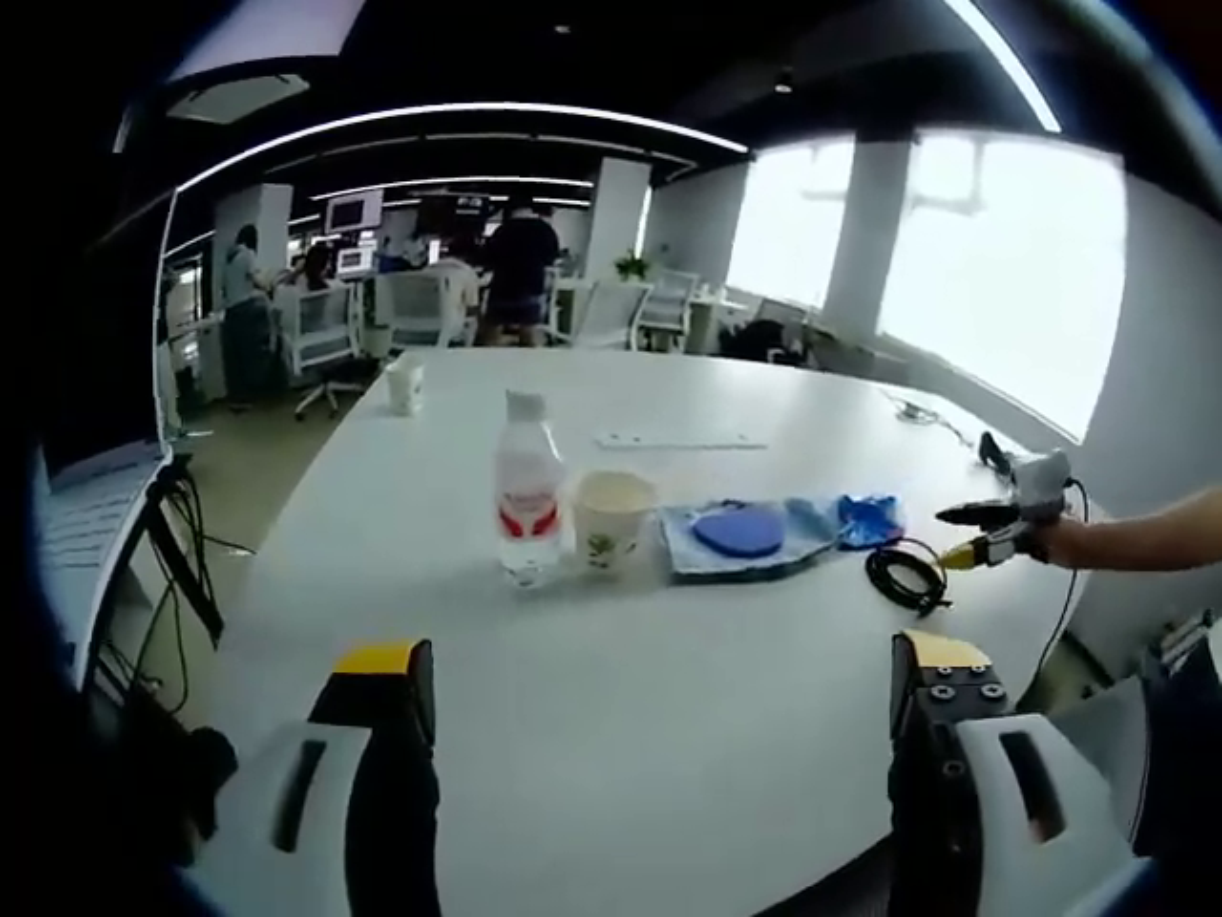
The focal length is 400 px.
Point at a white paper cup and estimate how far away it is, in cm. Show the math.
Location: (613, 518)
Edges: (583, 562), (627, 473)
Apparent size = √((627 − 583)² + (562 − 473)²) = 99 px
Actual size ≈ 9.1 cm
Depth = focal length × actual size / apparent size = 400 × 9.1 / 99 = 36.8 cm
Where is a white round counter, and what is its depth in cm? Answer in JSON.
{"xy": [631, 765], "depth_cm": 21.3}
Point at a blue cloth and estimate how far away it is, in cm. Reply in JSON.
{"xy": [863, 518], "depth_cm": 49.2}
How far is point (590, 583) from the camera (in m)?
0.359
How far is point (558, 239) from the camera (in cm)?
229.6
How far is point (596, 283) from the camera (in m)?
1.964
